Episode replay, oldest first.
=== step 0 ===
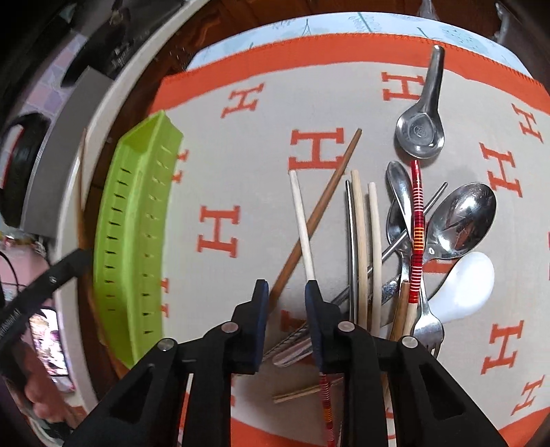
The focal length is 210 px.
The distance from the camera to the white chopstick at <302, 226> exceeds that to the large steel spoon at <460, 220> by 56 mm.
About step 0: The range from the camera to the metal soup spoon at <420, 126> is 125 mm.
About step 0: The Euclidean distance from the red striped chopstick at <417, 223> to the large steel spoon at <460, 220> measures 32 mm.
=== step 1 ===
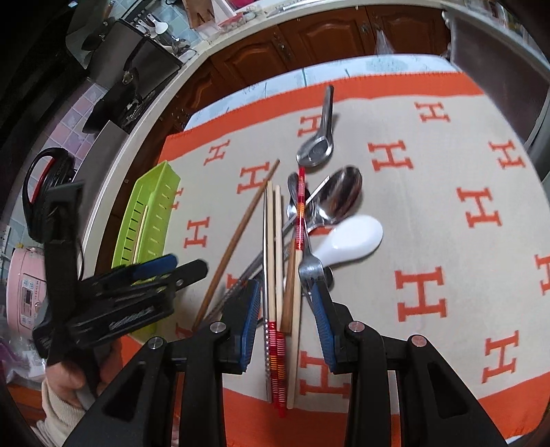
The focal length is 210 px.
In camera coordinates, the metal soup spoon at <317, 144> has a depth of 240 mm.
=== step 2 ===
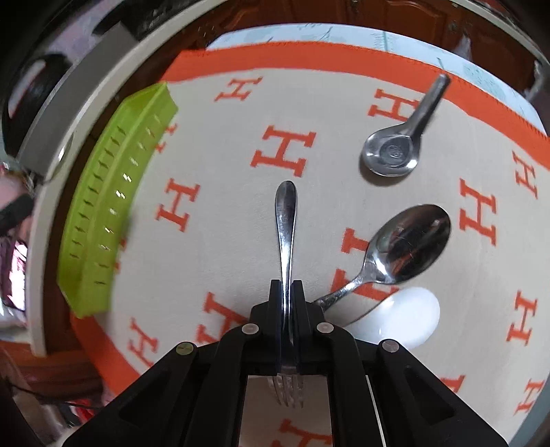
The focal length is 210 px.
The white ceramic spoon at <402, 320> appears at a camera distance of 104 mm.
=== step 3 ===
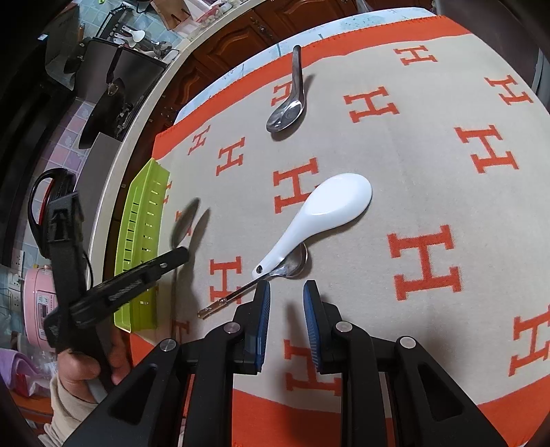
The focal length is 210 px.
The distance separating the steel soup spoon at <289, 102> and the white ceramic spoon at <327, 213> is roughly 152 mm.
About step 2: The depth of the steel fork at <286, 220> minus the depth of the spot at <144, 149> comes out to -61 mm.
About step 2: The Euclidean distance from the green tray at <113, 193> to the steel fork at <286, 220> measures 194 mm.
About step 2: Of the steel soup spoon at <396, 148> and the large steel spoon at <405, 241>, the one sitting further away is the steel soup spoon.
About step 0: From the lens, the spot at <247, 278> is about 166 mm away.
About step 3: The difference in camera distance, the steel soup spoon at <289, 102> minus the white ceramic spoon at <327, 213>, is 63 mm.
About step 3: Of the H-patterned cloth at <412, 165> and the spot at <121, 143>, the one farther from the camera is the spot at <121, 143>.
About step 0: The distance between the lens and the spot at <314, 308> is 96 mm.
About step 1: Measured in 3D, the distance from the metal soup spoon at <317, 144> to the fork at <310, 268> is 156 mm.
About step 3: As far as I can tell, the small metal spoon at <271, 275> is 168 mm from the camera.
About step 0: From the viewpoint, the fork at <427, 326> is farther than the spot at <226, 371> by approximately 38 mm.
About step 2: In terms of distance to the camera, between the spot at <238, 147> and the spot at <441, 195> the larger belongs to the spot at <238, 147>.
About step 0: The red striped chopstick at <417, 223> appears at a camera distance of 110 mm.
